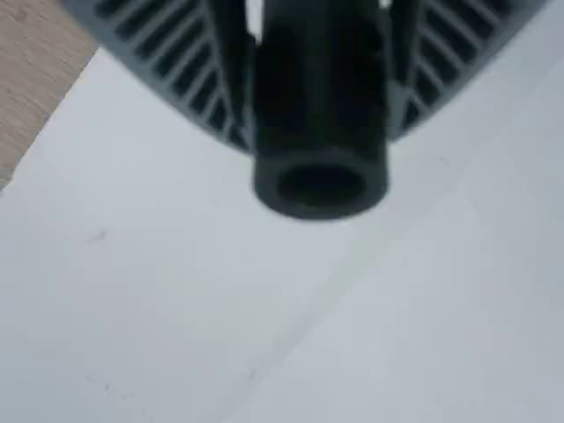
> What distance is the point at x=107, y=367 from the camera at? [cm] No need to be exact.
I'd estimate 22 cm.
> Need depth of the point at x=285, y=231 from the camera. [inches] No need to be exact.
That's 9 in.
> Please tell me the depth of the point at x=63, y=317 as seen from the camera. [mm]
Roughly 215 mm.
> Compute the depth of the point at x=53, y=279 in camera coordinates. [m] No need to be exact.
About 0.21 m.
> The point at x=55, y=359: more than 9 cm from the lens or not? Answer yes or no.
yes
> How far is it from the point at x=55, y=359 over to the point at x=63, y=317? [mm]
That's roughly 25 mm.
